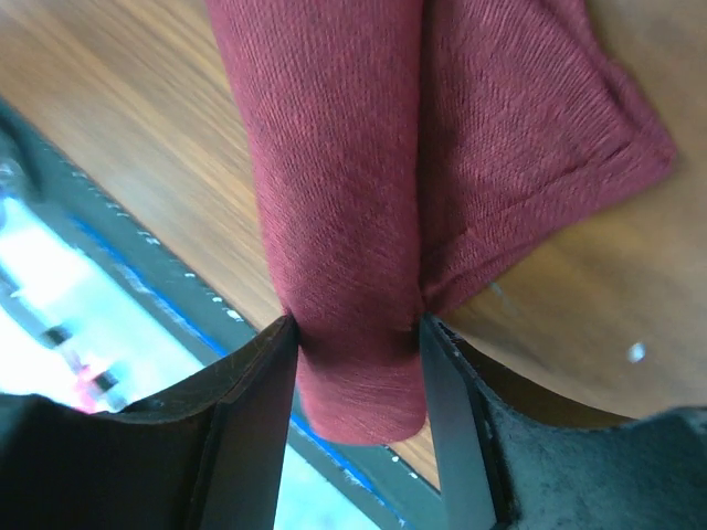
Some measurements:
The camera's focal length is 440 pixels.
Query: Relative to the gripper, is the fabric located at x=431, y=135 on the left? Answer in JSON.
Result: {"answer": false}
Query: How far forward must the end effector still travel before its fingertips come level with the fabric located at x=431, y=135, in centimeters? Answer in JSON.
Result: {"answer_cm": 1.6}
